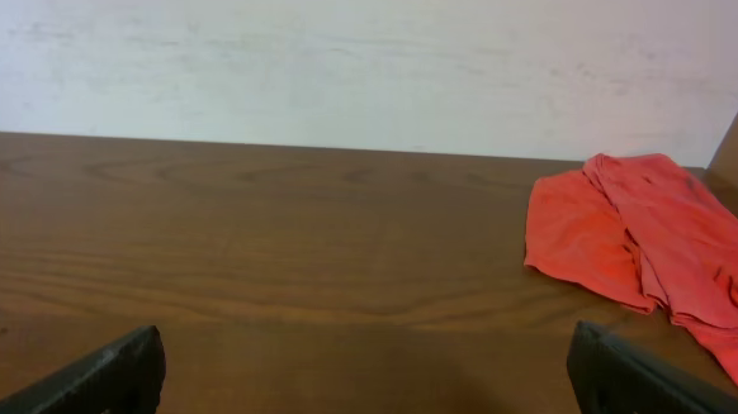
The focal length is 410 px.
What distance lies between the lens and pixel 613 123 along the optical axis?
1.976 feet

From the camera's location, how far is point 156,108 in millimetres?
572

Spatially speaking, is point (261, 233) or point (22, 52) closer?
point (261, 233)

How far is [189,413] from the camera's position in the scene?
9.90 inches

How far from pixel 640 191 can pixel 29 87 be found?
823 mm

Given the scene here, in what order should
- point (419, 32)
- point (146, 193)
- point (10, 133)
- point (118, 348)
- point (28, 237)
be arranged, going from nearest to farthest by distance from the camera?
point (118, 348), point (28, 237), point (146, 193), point (419, 32), point (10, 133)

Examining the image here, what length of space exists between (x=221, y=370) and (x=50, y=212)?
0.972ft

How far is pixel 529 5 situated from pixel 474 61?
0.297ft

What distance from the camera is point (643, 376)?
71 mm

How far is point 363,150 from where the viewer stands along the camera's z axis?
0.612m

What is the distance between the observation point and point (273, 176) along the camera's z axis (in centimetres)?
52.4

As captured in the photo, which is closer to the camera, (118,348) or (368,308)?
(118,348)

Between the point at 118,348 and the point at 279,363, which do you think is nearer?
the point at 118,348

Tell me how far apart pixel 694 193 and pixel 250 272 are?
1.773 ft

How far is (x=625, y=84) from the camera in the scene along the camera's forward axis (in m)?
0.572

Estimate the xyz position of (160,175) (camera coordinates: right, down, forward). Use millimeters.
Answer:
(-260, -40, 507)

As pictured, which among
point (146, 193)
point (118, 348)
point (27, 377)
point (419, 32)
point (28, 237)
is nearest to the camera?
point (118, 348)

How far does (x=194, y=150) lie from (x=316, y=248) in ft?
0.939

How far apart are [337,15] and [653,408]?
528 millimetres

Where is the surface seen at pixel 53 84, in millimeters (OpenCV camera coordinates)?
(-433, -169, 553)

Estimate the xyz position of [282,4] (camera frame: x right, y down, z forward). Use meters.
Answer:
(-0.107, -0.251, 0.505)

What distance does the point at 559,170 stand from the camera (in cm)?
60.2

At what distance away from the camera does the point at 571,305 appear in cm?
35.9
